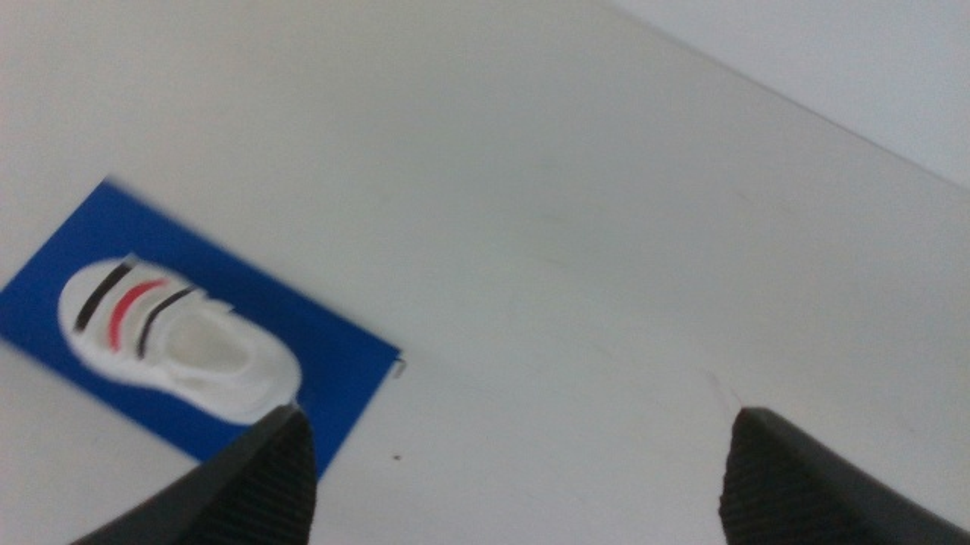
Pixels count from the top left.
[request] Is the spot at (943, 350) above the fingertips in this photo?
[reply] Yes
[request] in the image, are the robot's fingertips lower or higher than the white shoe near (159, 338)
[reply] Lower
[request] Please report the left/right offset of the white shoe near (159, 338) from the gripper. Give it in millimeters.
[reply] Left by 167 mm
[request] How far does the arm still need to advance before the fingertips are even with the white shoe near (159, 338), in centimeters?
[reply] 20.5 cm
